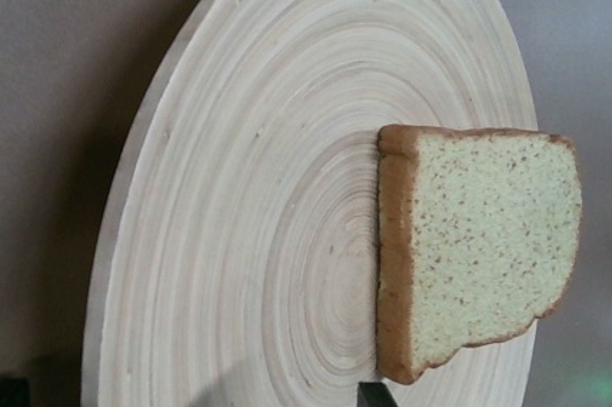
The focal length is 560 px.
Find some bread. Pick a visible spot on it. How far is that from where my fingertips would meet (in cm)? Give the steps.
Where the fingertips would meet: at (195, 392), depth ≈ 16.4 cm
Bread: at (478, 204), depth ≈ 26.3 cm
Forward = object depth - fingertip depth = 26.3 - 16.4 = 9.9 cm
Right of the fingertips ≈ 12.8 cm
Down from the fingertips ≈ -5.2 cm
Distance = sqrt(forward^2 + right^2 + down^2) = sqrt(9.9^2 + 12.8^2 + (-5.2)^2) = 17.0 cm
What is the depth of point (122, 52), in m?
0.171
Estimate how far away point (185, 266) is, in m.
0.156
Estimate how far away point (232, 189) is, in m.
0.174
